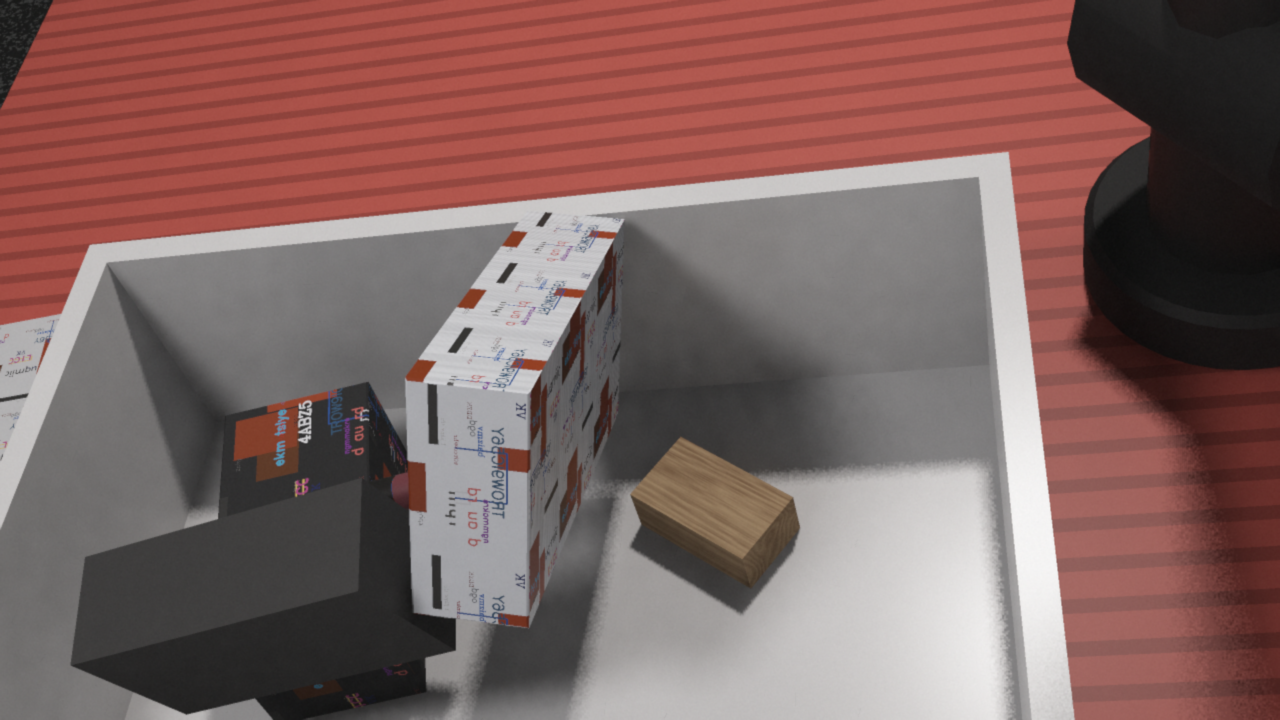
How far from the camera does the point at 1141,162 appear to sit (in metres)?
0.696

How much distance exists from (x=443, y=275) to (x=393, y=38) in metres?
0.327

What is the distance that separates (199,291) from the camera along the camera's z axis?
68.1 centimetres

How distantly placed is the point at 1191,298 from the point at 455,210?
31.2 centimetres

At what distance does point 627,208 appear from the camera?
0.623 metres

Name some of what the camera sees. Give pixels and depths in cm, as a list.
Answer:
- block [716, 511]: 63.3 cm

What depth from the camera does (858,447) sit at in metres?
0.668

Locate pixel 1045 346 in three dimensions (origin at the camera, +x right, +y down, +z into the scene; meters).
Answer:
(0.182, -0.006, 0.685)

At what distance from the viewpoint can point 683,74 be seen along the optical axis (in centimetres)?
85.8

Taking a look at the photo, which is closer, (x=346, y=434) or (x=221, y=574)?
(x=221, y=574)

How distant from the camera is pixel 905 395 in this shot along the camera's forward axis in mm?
680

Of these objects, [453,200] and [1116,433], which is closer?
[1116,433]

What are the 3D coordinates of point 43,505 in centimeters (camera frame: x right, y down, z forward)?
(-23.9, 5.8, 61.1)

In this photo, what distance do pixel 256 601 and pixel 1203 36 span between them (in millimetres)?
393

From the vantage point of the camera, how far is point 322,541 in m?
0.505

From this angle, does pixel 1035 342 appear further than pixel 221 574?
Yes

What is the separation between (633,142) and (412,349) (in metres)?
0.199

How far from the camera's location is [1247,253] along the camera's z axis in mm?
633
